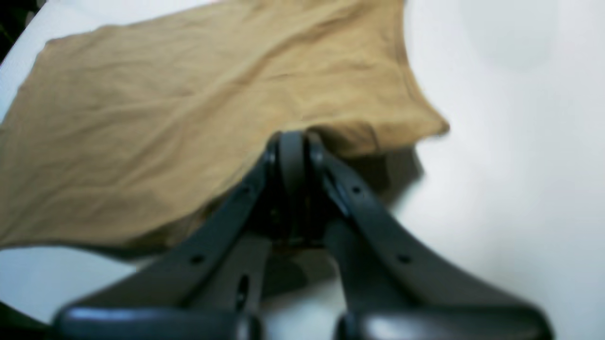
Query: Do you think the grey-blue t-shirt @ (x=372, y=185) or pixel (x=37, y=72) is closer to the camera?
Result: No grey-blue t-shirt in view, so I can't say.
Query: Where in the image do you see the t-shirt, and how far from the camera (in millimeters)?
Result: (x=165, y=118), 318mm
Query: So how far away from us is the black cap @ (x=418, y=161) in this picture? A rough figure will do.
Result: I don't see a black cap.
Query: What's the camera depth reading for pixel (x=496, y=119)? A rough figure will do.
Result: About 227mm.
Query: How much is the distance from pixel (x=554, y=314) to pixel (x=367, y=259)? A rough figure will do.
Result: About 186mm.
